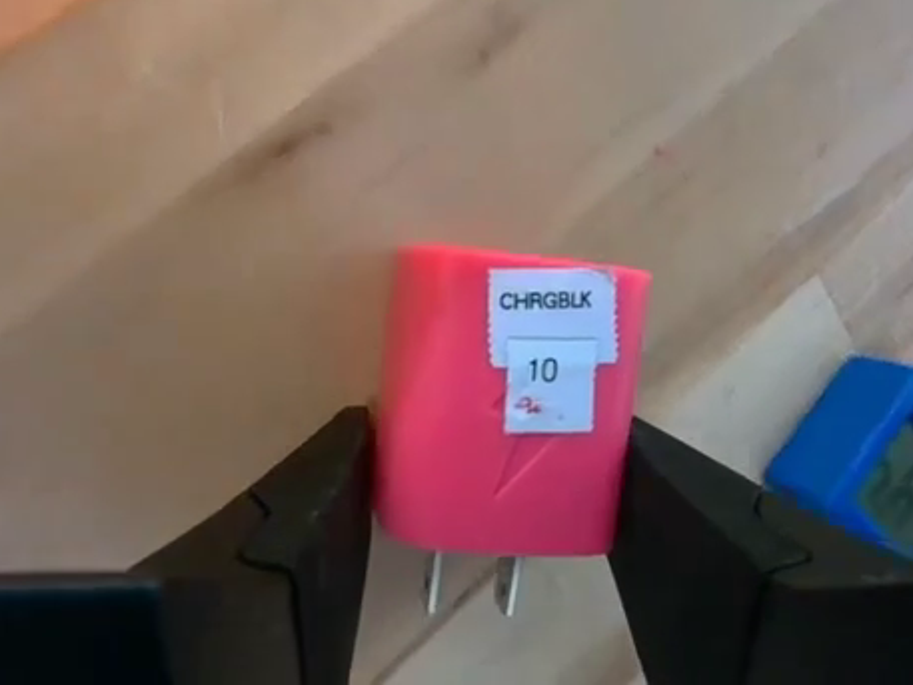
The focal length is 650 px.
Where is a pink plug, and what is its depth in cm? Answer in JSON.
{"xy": [514, 326], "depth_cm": 7.9}
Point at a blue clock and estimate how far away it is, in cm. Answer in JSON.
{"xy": [874, 466], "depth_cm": 12.0}
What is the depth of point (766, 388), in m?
0.13
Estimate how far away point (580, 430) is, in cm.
8.0
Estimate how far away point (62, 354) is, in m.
0.09
